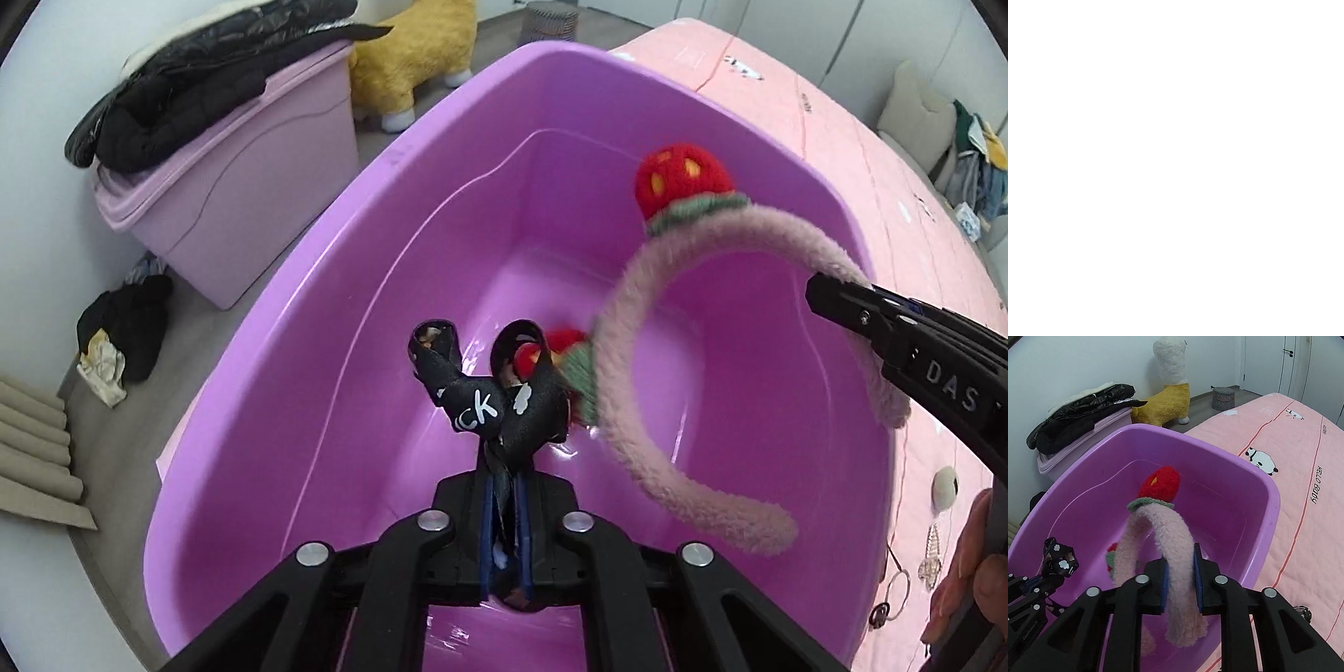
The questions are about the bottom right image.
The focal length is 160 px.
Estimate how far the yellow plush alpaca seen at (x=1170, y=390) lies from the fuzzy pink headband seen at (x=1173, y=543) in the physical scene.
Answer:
around 147.7 cm
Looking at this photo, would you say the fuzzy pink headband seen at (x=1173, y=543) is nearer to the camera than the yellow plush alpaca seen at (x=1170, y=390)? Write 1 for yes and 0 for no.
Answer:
1
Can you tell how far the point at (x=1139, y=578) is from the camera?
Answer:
around 7.4 cm
